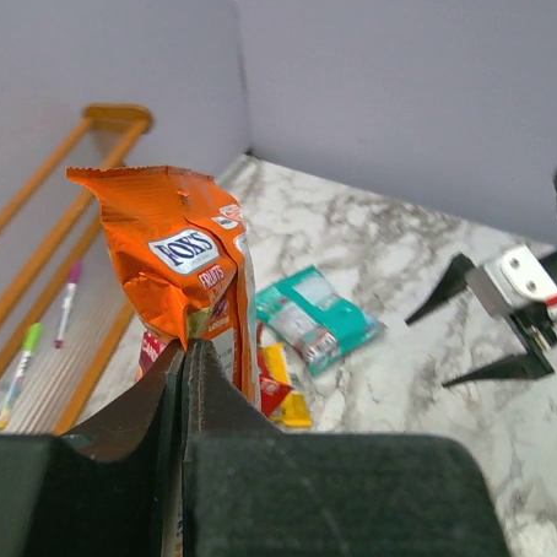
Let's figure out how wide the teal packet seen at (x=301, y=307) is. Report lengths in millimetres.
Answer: 108 mm
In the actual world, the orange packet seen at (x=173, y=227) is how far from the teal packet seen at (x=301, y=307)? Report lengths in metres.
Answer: 0.598 m
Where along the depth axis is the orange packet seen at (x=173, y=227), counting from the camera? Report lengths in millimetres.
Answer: 148 mm
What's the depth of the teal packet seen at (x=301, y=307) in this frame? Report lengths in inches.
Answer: 28.6 in
